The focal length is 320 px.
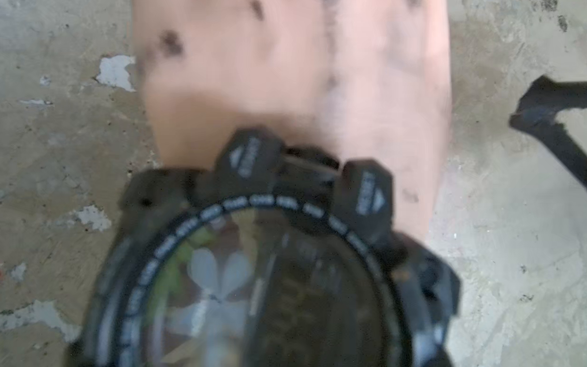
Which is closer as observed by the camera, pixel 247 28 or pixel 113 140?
pixel 247 28

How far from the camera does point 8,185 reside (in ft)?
0.46

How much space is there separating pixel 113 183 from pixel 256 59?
0.11 m

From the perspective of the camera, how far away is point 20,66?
0.469 feet

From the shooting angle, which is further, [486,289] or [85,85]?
[486,289]

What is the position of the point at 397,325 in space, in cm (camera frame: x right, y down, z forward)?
(1.9, 2.4, 5.8)

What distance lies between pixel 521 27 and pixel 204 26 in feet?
1.14

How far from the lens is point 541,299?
0.862 ft

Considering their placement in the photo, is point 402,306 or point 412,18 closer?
point 402,306

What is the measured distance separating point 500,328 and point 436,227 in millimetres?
94

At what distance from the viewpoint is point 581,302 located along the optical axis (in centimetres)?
28.4

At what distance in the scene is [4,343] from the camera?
138 millimetres

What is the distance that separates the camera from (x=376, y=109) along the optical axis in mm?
86

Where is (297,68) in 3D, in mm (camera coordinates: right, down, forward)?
(1, -27, 77)

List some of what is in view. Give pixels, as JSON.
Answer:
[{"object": "watch", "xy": [266, 313]}]

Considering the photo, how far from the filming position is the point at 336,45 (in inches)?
3.09

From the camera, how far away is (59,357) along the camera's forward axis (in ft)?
0.47

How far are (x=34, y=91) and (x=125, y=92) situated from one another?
33 mm
